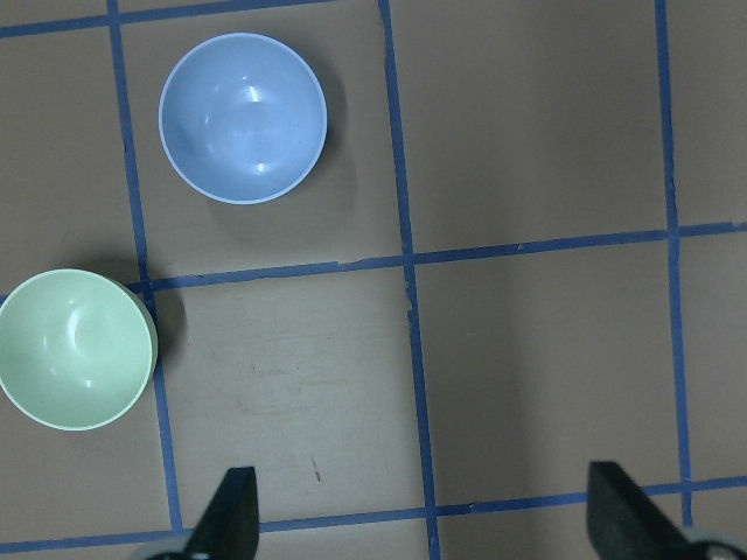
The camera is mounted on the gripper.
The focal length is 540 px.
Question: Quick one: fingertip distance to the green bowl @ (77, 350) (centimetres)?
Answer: About 44.1 centimetres.

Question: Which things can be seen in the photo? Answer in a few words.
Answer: Blue bowl, green bowl, blue-lined surface, dark gripper fingers

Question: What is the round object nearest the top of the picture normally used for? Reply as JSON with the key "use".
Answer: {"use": "holding food"}

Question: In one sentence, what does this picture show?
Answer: A wrist or gripper camera looks down at two pastel bowls on a beige surface marked with a grid of blue lines, with dark gripper fingers at the bottom edge.

